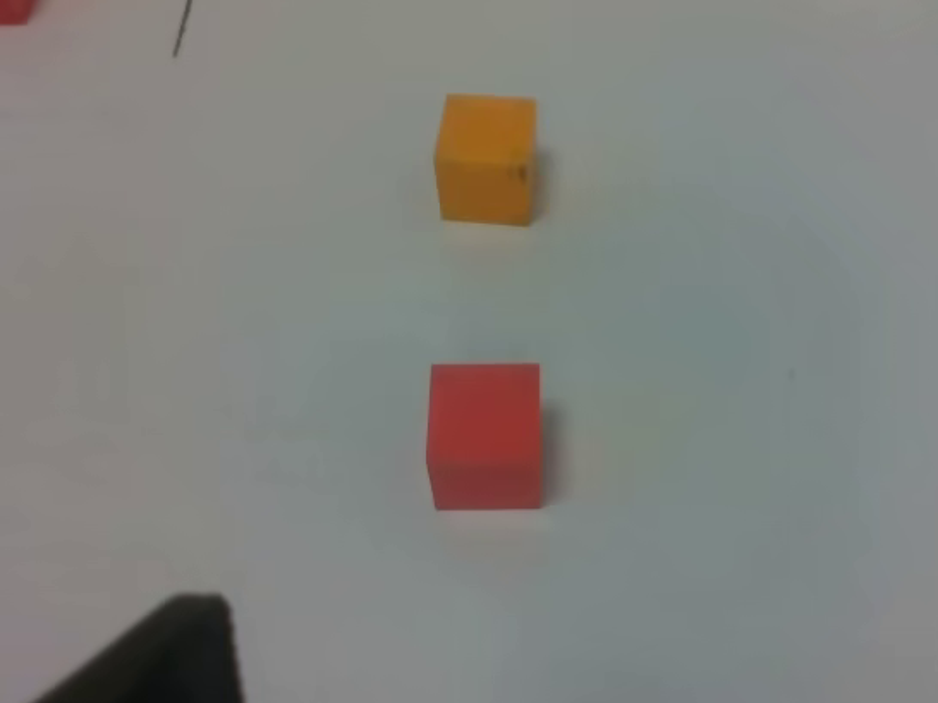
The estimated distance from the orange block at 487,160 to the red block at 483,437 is 13.8 cm.
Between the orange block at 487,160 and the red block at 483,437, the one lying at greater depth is the orange block.
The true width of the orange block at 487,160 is 4.3 cm.
